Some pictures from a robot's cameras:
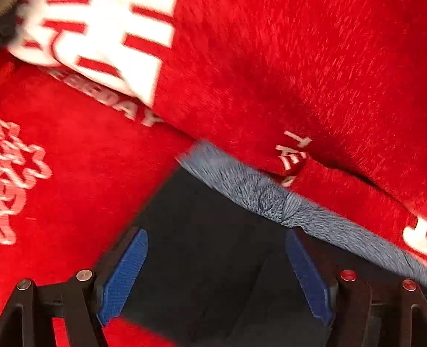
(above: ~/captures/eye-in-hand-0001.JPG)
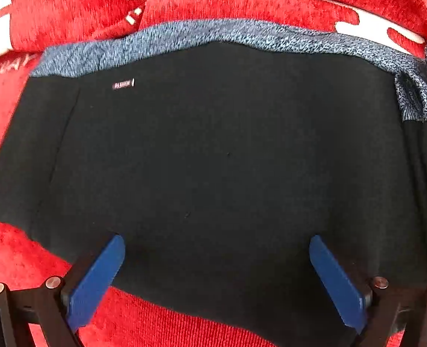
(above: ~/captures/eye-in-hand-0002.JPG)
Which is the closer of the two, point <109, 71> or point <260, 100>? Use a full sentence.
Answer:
Checking point <109, 71> against point <260, 100>, the one with less depth is point <260, 100>.
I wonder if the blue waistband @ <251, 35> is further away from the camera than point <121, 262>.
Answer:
yep
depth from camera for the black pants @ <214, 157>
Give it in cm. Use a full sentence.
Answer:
The distance from the camera to the black pants @ <214, 157> is 12.5 cm.
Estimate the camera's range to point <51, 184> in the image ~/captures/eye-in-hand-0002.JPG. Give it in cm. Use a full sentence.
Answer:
Measured from the camera, point <51, 184> in the image ~/captures/eye-in-hand-0002.JPG is 14.4 cm away.
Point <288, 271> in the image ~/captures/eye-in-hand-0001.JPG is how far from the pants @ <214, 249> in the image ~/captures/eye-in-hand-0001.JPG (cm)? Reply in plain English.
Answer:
Straight-line distance, the pants @ <214, 249> in the image ~/captures/eye-in-hand-0001.JPG to point <288, 271> in the image ~/captures/eye-in-hand-0001.JPG: 7.7 cm.
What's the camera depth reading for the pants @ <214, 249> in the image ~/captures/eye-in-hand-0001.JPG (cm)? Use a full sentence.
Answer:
The pants @ <214, 249> in the image ~/captures/eye-in-hand-0001.JPG appears at a camera distance of 21.1 cm.
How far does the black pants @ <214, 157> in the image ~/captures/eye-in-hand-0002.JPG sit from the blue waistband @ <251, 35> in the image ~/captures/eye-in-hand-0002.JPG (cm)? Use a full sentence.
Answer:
Going straight from the blue waistband @ <251, 35> in the image ~/captures/eye-in-hand-0002.JPG to the black pants @ <214, 157> in the image ~/captures/eye-in-hand-0002.JPG covers 9.5 cm.
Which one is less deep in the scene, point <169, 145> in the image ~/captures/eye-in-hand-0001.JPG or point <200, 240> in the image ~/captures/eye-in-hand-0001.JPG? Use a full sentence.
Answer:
From the camera's viewpoint, the closer of point <169, 145> in the image ~/captures/eye-in-hand-0001.JPG and point <200, 240> in the image ~/captures/eye-in-hand-0001.JPG is point <200, 240> in the image ~/captures/eye-in-hand-0001.JPG.
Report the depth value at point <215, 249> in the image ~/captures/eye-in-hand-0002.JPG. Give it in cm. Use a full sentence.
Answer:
The z-distance from the camera to point <215, 249> in the image ~/captures/eye-in-hand-0002.JPG is 11.3 cm.
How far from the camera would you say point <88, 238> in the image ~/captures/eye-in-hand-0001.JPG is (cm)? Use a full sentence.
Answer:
From where the picture was taken, point <88, 238> in the image ~/captures/eye-in-hand-0001.JPG is about 20.4 cm away.
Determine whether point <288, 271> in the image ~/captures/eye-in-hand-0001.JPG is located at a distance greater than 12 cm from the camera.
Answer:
yep
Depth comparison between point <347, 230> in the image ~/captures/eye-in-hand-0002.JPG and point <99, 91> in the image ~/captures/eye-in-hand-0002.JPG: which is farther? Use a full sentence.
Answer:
When point <347, 230> in the image ~/captures/eye-in-hand-0002.JPG and point <99, 91> in the image ~/captures/eye-in-hand-0002.JPG are compared by camera distance, the farther is point <99, 91> in the image ~/captures/eye-in-hand-0002.JPG.
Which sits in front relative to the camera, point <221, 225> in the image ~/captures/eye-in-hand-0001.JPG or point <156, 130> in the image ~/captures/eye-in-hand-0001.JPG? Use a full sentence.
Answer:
Between point <221, 225> in the image ~/captures/eye-in-hand-0001.JPG and point <156, 130> in the image ~/captures/eye-in-hand-0001.JPG, the one closer to the camera is point <221, 225> in the image ~/captures/eye-in-hand-0001.JPG.
